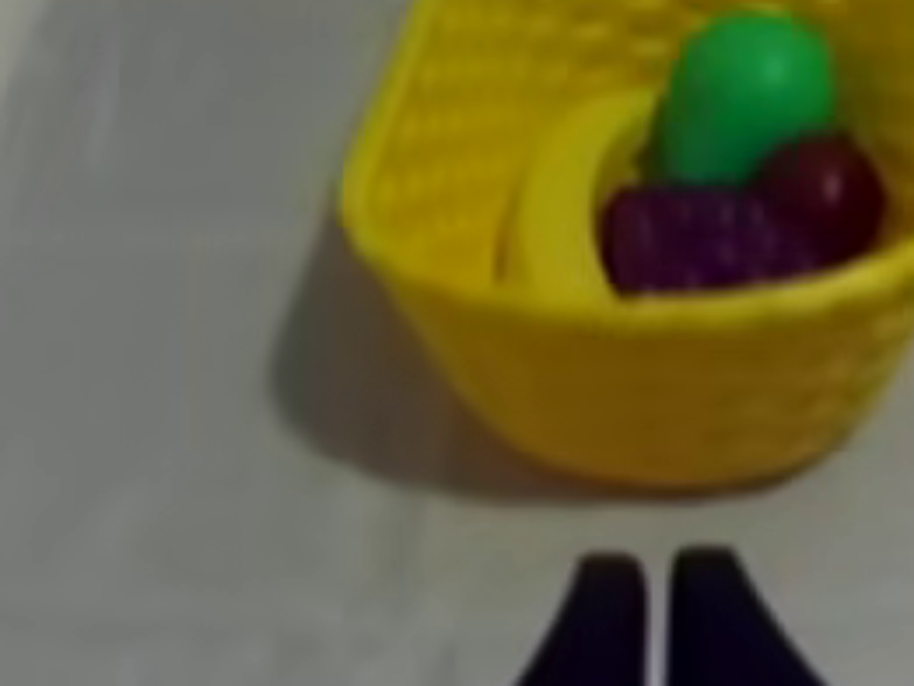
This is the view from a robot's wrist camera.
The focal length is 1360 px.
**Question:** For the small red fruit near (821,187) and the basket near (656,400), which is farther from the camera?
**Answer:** The small red fruit.

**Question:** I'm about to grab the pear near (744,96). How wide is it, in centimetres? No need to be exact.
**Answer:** Approx. 6 cm.

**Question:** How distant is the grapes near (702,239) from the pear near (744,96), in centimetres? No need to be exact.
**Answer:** Approx. 7 cm.

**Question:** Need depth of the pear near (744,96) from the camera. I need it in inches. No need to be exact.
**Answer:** Approx. 19 in.

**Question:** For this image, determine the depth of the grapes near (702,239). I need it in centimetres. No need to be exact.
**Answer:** Approx. 46 cm.

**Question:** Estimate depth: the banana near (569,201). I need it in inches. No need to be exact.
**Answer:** Approx. 20 in.

